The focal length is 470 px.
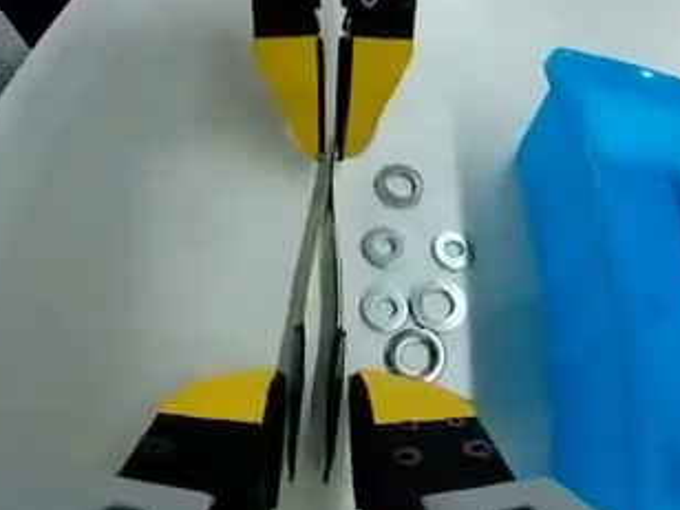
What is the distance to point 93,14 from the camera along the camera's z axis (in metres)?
0.206

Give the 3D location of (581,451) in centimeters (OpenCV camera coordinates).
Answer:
(7.1, 6.2, 11.8)

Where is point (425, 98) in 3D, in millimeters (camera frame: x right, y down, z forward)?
(39, -70, 201)

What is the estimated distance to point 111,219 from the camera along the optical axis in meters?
0.155

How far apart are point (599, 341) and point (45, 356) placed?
0.170 m

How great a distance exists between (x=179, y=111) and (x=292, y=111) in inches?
2.42

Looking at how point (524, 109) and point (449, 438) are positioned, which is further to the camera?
point (524, 109)

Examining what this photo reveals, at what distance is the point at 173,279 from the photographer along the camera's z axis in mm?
149

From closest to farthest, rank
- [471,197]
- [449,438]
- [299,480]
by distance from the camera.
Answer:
[449,438], [299,480], [471,197]

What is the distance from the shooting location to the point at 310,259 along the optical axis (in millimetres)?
156

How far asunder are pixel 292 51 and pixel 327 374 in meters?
0.102

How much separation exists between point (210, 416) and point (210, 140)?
122 mm

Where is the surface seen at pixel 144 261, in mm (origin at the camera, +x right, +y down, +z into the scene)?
(-66, 4, 151)

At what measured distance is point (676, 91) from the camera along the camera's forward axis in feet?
0.515

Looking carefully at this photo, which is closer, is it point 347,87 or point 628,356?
point 628,356

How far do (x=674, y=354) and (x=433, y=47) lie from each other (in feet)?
0.615

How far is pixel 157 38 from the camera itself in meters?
0.202

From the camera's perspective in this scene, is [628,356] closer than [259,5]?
Yes

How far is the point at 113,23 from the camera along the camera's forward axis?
0.204 meters

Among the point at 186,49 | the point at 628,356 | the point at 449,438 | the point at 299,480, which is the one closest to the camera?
the point at 449,438

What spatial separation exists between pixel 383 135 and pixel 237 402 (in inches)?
5.12

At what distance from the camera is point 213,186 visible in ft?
0.548

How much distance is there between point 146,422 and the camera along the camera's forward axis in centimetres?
12.7
